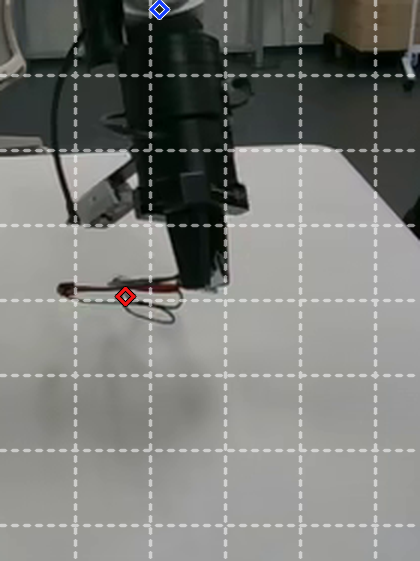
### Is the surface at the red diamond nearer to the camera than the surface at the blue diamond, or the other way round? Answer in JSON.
{"value": "surface at the blue diamond"}

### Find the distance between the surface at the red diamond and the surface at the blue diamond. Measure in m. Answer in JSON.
{"value_m": 0.32}

